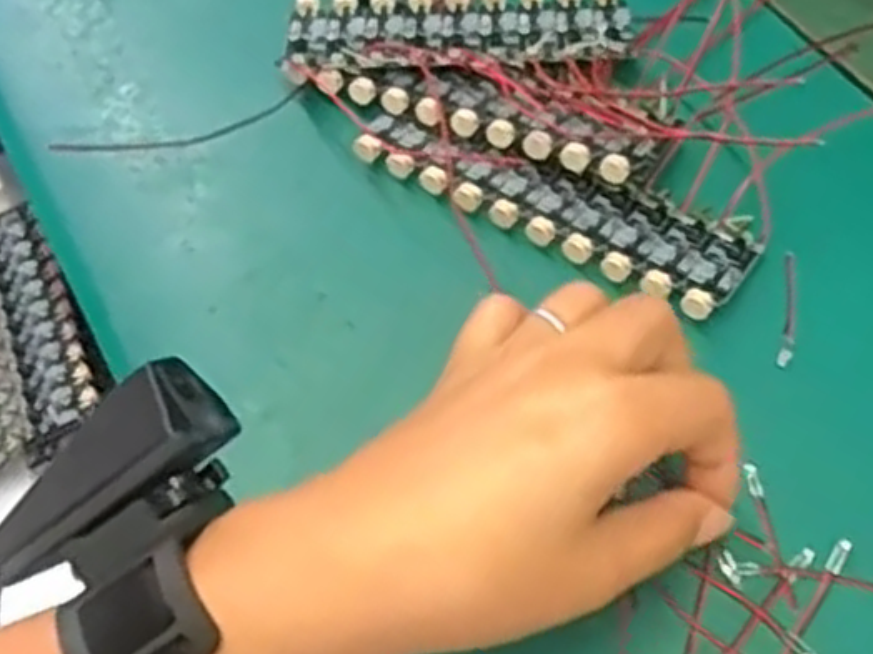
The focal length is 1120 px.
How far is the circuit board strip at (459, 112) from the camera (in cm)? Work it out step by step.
Edge pixels: (293, 82), (666, 142)
Real span ≈ 14.8 cm
Span in the image = sqrt((666 - 293)^2 + (142 - 82)^2) = 378 px
Distance = focal length * real span / span in the image = 1120 * 14.8 / 378 = 43.9 cm
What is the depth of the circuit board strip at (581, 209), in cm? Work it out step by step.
Edge pixels: (370, 126), (741, 285)
Real span ≈ 15.1 cm
Span in the image = sqrt((741 - 370)^2 + (285 - 126)^2) = 404 px
Distance = focal length * real span / span in the image = 1120 * 15.1 / 404 = 41.9 cm
